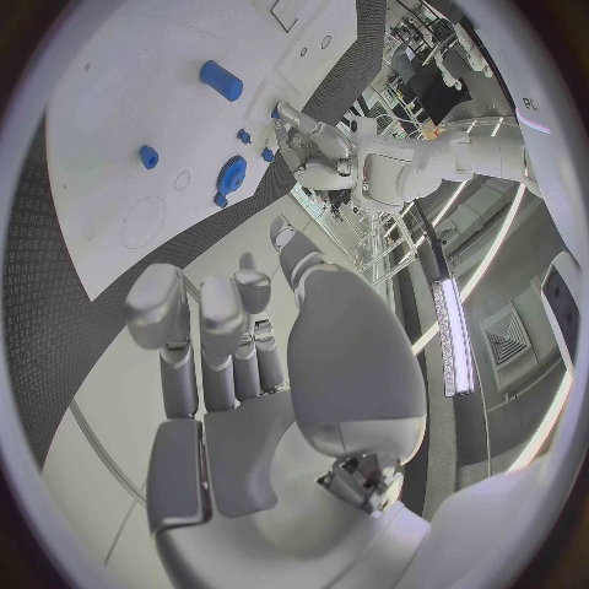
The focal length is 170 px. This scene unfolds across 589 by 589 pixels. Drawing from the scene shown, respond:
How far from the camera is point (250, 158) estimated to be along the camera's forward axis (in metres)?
0.271

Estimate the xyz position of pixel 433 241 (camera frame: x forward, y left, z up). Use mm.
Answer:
(550, -643, 190)

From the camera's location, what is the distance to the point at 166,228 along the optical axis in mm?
196

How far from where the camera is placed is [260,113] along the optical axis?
0.597ft

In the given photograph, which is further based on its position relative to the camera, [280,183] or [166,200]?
[280,183]

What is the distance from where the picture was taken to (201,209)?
25.1 cm

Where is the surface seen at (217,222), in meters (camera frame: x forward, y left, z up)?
(0.358, 0.168, 0.137)

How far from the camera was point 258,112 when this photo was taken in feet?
0.580

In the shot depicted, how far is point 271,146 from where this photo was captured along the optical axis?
0.295 metres

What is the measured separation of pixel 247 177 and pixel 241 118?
147 millimetres

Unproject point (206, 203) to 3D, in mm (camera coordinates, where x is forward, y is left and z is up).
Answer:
(253, 143, 129)

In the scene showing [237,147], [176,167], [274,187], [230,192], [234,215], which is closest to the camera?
[176,167]

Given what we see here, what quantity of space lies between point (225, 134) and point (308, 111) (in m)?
0.249

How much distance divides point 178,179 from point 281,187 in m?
0.510

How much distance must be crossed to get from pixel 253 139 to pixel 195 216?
0.478 ft

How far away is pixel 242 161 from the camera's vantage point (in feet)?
0.775

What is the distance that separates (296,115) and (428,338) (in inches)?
62.69

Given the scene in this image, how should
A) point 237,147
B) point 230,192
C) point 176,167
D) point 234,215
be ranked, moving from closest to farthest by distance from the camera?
point 176,167, point 237,147, point 230,192, point 234,215

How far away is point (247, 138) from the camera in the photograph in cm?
19.3

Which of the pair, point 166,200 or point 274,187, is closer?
point 166,200

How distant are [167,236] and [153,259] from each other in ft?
0.134

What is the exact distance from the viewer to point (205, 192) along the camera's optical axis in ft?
0.743

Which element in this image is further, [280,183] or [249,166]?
[280,183]
